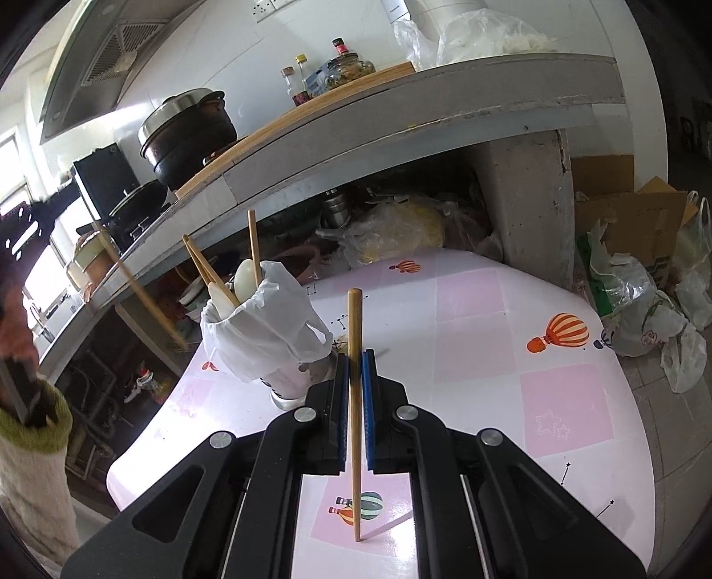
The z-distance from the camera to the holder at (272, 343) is 27.1 cm.
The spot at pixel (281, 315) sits 27.2 cm from the camera.
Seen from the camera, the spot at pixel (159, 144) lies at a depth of 48.8 cm.
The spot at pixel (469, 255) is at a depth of 43.3 cm.
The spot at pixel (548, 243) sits 36.5 cm from the camera.
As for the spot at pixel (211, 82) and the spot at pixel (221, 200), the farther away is the spot at pixel (211, 82).
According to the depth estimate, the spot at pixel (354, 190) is 80.7 cm from the camera.
